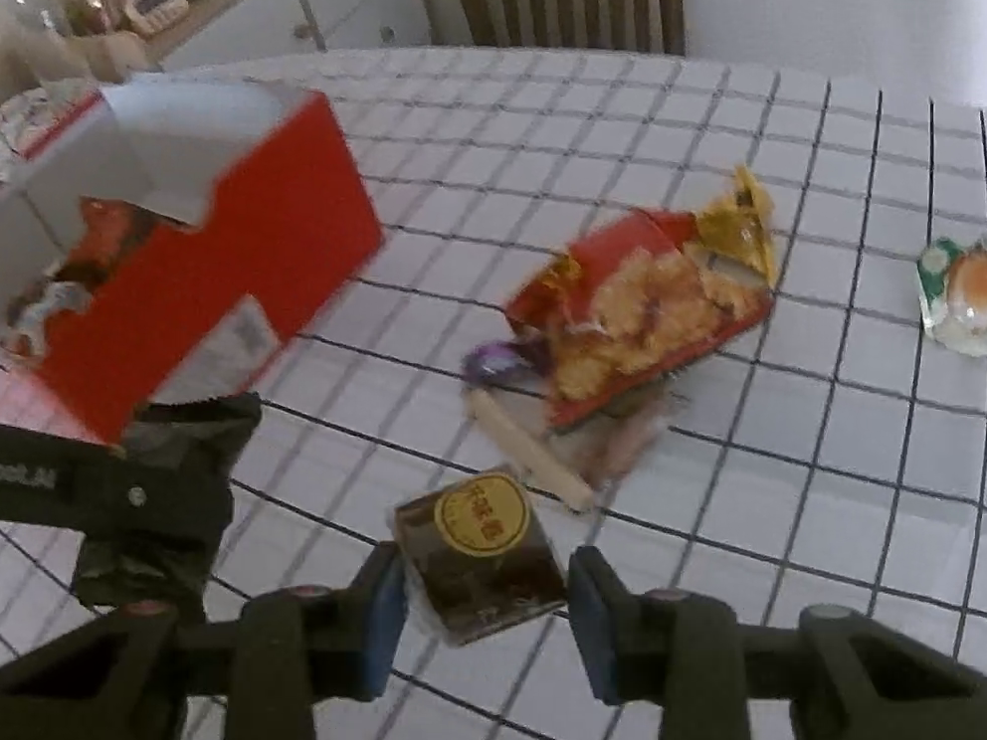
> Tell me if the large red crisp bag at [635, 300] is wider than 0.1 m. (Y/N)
N
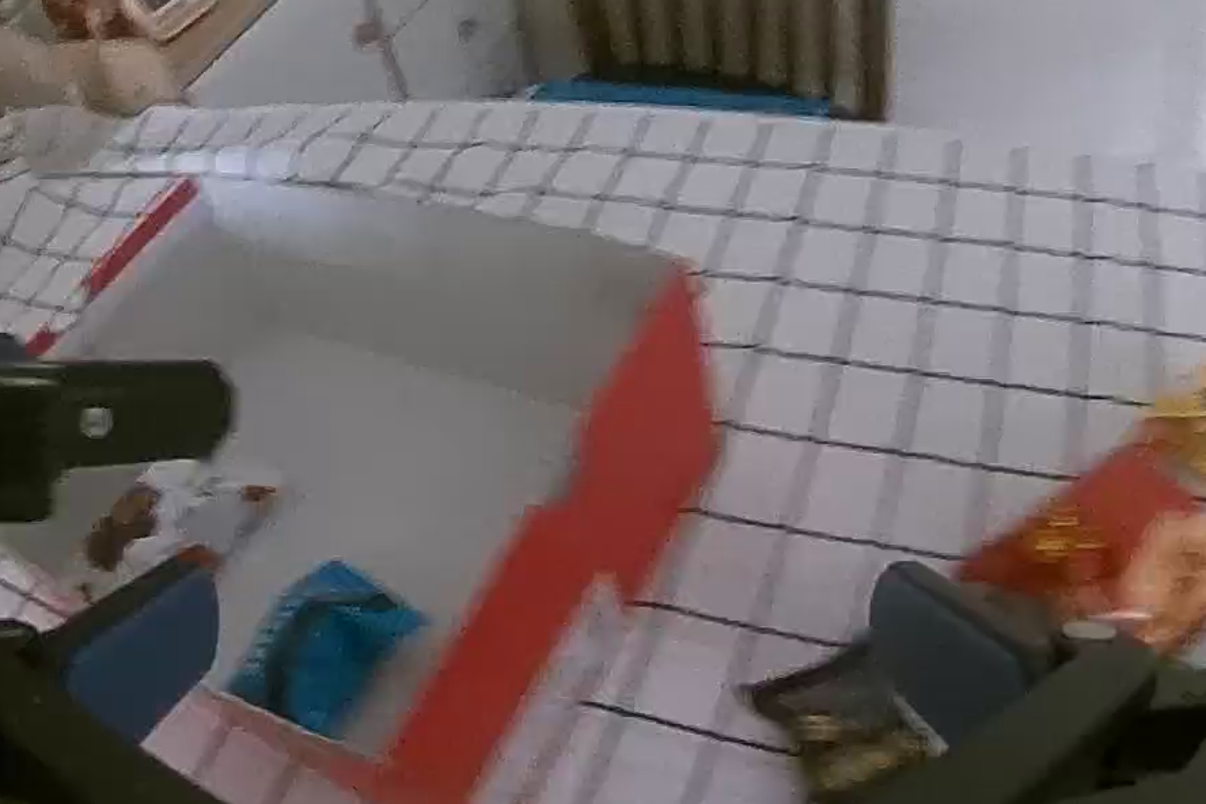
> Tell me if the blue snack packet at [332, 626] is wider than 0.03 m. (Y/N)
Y
